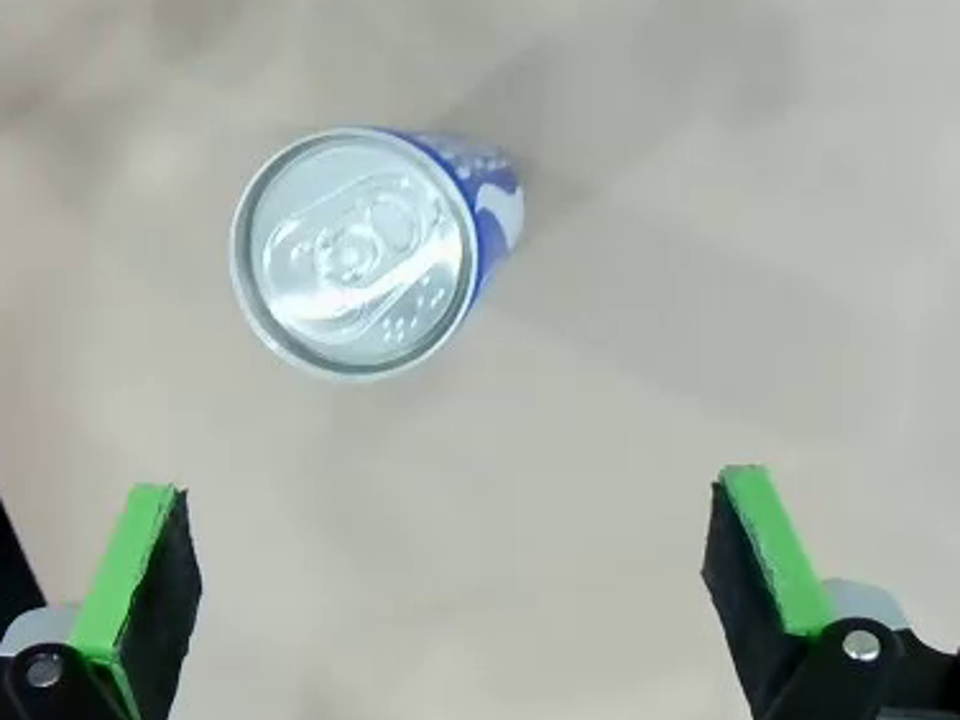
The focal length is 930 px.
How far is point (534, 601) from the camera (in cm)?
32.6
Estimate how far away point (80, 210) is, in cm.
33.4
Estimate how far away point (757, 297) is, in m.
0.302
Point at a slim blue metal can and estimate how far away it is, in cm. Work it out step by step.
Location: (358, 251)
Edges: (352, 378), (393, 132)
Span in the image = √((393 − 352)² + (378 − 132)²) = 249 px
Real span ≈ 5.2 cm
Distance = focal length × real span / span in the image = 930 × 5.2 / 249 = 19.4 cm
